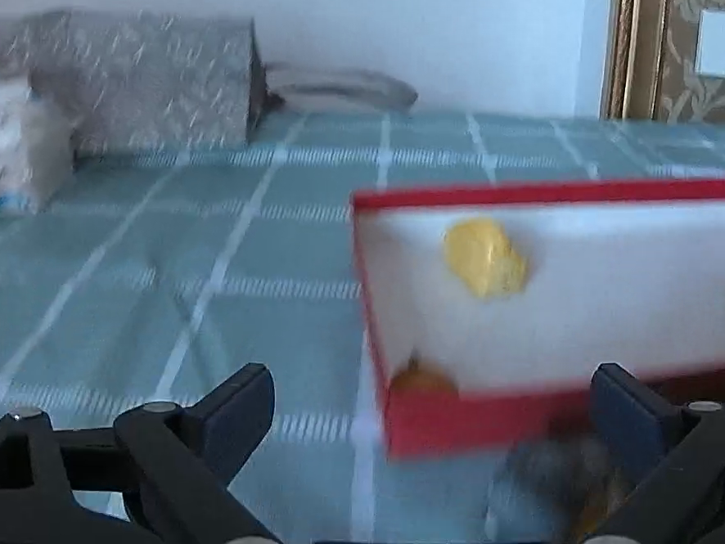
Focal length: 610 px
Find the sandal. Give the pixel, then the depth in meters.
The camera can't see the sandal from here.
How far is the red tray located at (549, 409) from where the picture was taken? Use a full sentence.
The red tray located at (549, 409) has a depth from the camera of 0.218 meters.
